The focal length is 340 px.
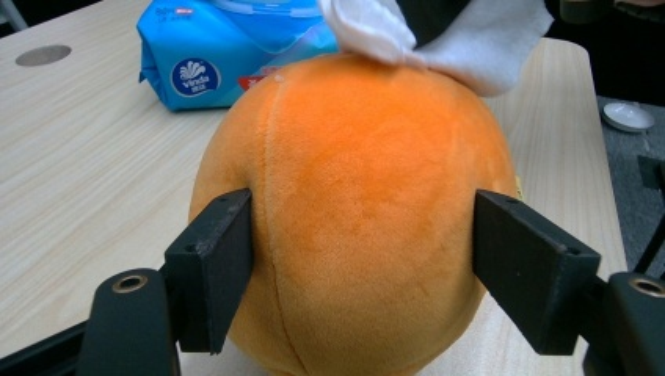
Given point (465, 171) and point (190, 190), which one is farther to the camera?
point (190, 190)

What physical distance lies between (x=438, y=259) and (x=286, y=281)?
0.036 metres

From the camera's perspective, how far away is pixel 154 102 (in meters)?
0.287

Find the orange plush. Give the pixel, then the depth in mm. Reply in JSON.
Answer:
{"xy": [353, 212], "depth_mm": 78}

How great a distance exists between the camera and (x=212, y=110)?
277mm

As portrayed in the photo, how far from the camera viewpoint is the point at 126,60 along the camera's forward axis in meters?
0.341

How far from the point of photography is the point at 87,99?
0.291 metres

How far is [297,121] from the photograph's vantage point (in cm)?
8.4

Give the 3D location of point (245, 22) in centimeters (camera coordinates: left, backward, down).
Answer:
(6.2, -24.2, -11.8)

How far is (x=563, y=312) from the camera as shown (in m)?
0.062

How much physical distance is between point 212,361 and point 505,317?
13.6 centimetres

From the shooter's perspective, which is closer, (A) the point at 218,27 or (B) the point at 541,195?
(B) the point at 541,195

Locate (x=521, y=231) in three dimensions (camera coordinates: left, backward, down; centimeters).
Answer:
(-3.9, -7.0, 0.9)

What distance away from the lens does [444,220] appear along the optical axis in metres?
0.081

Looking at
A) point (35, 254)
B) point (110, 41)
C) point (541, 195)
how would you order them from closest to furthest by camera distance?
point (35, 254), point (541, 195), point (110, 41)

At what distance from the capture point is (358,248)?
7.7 centimetres

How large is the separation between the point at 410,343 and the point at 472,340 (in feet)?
0.300

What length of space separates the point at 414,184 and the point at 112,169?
22.6cm
